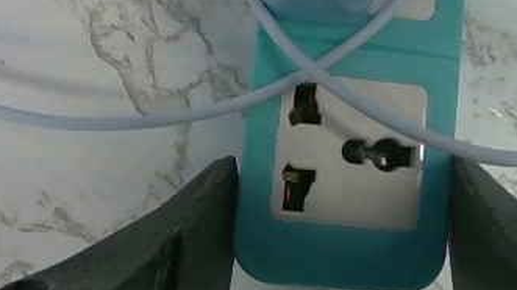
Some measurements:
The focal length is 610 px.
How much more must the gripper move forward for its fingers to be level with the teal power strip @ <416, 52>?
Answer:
around 18 millimeters
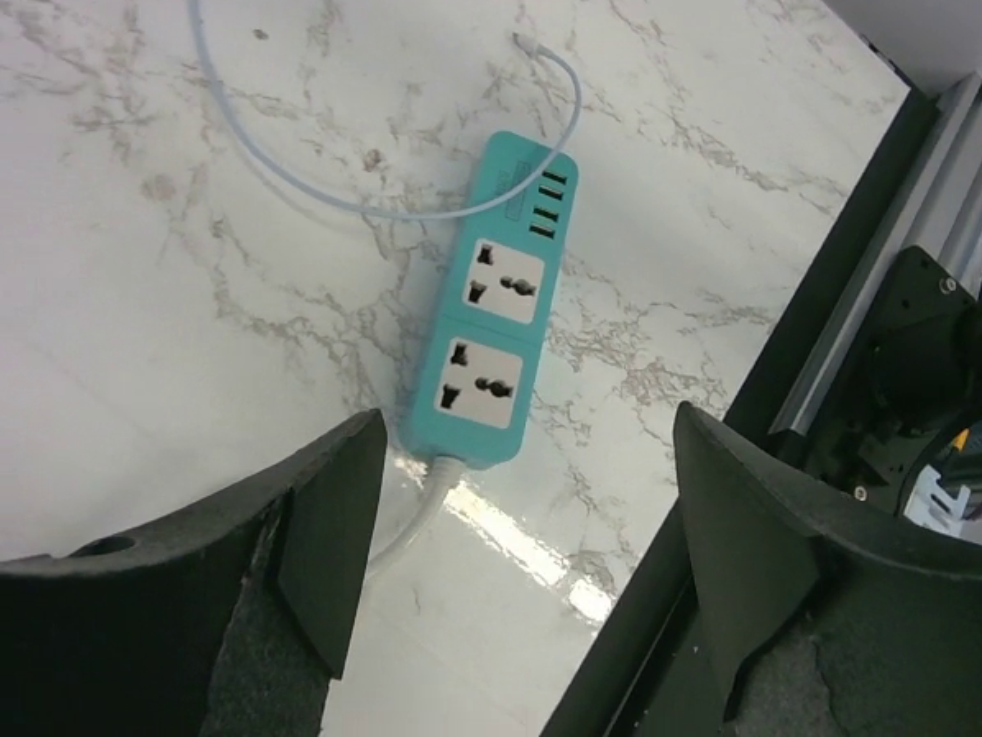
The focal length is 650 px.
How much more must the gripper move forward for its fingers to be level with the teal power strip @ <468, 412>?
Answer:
around 71 millimeters
